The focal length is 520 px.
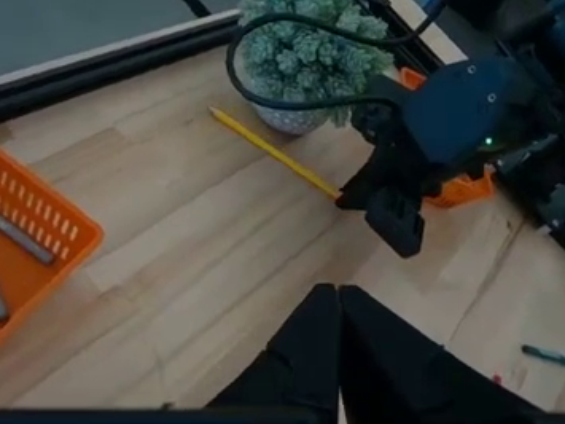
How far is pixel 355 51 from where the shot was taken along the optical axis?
44.2 cm

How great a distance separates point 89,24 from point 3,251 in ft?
4.825

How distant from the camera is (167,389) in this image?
359 millimetres

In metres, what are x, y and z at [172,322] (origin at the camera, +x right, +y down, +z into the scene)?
(-0.082, 0.083, 0.386)

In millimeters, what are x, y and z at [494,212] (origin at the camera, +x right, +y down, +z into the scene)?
(272, 1, 653)

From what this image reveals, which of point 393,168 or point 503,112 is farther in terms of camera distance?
point 393,168

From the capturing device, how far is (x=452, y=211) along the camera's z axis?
613 mm

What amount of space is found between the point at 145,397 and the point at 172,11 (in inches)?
68.52

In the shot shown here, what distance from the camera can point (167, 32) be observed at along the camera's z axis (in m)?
0.519

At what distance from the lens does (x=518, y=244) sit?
0.643m

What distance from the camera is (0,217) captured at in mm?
356

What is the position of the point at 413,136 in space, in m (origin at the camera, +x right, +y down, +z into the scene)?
(0.102, -0.059, 0.400)

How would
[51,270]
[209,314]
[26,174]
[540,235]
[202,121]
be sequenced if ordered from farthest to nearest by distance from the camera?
[540,235], [202,121], [209,314], [51,270], [26,174]

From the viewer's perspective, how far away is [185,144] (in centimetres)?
47.7

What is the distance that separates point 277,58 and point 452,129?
15.9 centimetres

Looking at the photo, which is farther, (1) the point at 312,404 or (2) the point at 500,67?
(2) the point at 500,67

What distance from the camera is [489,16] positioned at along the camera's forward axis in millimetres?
2950

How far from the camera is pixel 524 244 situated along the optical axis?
64.9 cm

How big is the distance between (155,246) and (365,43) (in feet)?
0.822

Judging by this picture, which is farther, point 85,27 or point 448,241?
point 85,27

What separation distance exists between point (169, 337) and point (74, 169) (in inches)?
6.02

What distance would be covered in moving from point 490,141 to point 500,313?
258mm

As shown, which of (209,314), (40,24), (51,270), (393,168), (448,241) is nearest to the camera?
(51,270)
